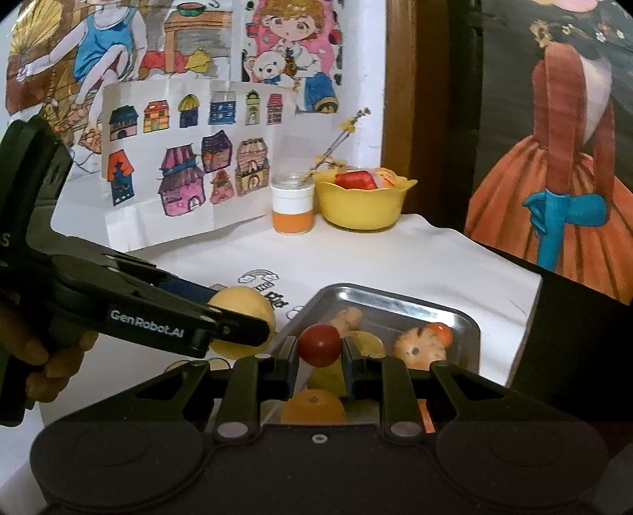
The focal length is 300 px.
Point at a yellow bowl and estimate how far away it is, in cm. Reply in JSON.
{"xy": [361, 210], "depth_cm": 53.7}
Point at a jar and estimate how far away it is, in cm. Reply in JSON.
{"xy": [293, 195], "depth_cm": 52.2}
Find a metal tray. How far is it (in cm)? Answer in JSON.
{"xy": [390, 315], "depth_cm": 35.5}
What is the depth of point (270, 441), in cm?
5.2
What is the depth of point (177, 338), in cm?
12.0
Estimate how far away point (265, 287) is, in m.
0.407
